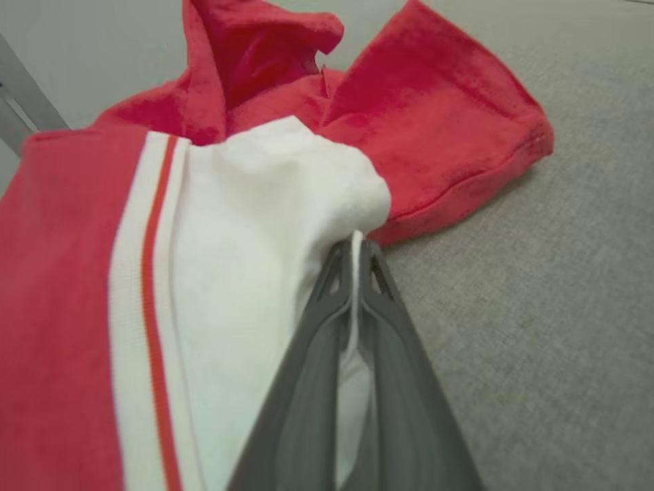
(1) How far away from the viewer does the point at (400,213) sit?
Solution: It's 12.0 cm away.
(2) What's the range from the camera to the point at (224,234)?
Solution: 11.5 cm.
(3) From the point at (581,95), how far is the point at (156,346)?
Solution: Roughly 25.9 cm.
